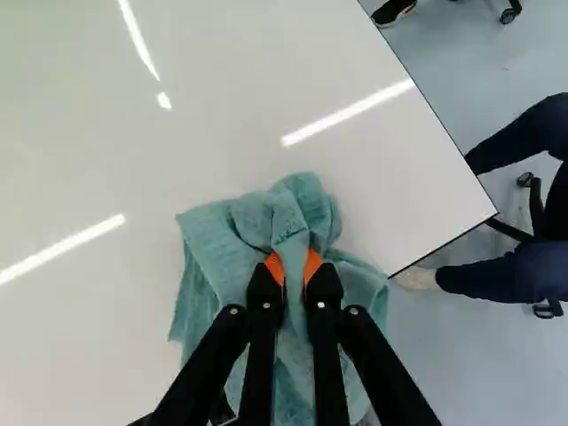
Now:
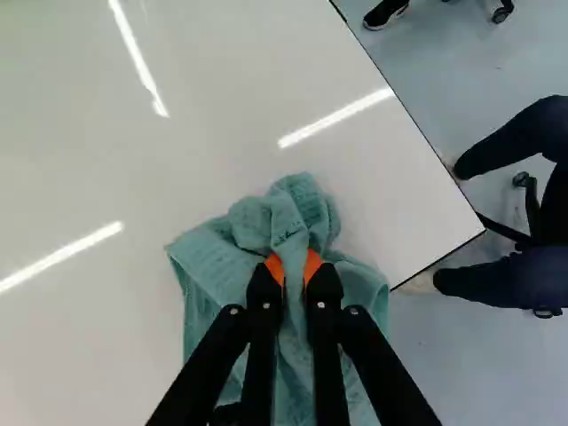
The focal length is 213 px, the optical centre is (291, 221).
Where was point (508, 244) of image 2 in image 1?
[510, 243]
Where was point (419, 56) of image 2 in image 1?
[426, 54]
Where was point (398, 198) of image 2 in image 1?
[413, 179]
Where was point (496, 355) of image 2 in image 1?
[496, 354]
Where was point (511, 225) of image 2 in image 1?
[514, 225]
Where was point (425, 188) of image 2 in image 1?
[439, 170]
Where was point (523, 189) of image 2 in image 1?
[527, 189]
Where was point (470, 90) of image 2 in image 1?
[477, 90]
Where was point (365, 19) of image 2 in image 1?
[372, 17]
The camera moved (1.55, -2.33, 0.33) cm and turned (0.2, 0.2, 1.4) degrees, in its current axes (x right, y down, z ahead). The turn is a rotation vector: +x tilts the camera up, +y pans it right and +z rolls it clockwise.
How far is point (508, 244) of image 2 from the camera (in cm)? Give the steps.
Same point in image 1: (510, 243)
Lens distortion: small
With the camera's turn undone = (510, 243) rotated by (-0.2, -0.2, -1.4) degrees = (509, 238)
Parallax in y = 238 - 244 = -6 px, too small to triangulate
Depth by eye ≈ 102.2 cm
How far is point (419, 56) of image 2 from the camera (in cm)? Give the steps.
Same point in image 1: (426, 54)
Lens distortion: small
With the camera's turn undone = (426, 54) rotated by (-0.2, -0.2, -1.4) degrees = (421, 52)
Parallax in y = 52 - 56 = -4 px, too small to triangulate
Depth by eye ≈ 116.7 cm
